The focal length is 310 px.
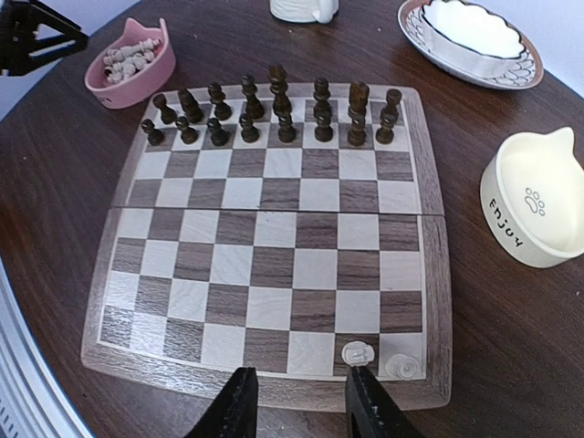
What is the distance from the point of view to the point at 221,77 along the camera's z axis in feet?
1.12

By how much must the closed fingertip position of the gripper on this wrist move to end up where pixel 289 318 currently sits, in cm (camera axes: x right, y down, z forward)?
(-0.6, 1.5, 11.2)

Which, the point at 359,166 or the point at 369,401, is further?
the point at 359,166

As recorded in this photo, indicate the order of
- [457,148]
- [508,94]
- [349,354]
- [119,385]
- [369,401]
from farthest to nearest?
[508,94], [457,148], [119,385], [349,354], [369,401]

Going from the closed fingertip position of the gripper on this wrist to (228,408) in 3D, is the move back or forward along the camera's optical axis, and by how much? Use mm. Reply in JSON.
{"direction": "back", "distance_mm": 25}

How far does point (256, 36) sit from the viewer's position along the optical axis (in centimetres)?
37.5

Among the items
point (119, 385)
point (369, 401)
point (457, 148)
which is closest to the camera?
point (369, 401)

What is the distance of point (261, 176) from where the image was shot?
0.25 m

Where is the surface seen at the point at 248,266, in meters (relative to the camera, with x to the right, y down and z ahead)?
(-0.034, 0.036, 0.220)

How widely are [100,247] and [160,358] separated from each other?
112 millimetres

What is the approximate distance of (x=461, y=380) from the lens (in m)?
0.20

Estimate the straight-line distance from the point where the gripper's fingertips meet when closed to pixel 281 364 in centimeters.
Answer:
11.0

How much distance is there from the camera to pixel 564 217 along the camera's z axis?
228 millimetres

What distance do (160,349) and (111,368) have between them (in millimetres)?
50

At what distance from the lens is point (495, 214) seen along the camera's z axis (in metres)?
0.23

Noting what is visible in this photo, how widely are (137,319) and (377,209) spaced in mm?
204

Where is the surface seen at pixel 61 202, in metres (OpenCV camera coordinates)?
(-0.274, -0.017, 0.290)

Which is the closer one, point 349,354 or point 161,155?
point 349,354

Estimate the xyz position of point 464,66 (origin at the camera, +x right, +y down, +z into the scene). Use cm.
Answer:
(18.8, -16.8, 28.4)

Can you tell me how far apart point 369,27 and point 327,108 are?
212 mm

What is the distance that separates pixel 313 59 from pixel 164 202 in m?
0.24

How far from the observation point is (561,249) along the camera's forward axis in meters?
0.21

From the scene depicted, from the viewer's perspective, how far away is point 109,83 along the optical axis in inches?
13.76

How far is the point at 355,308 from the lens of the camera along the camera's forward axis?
0.665ft

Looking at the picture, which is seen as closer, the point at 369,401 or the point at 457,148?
the point at 369,401

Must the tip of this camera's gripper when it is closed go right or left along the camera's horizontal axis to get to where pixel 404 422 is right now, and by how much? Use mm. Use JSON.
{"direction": "right", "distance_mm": 24}

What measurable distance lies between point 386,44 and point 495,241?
0.28m
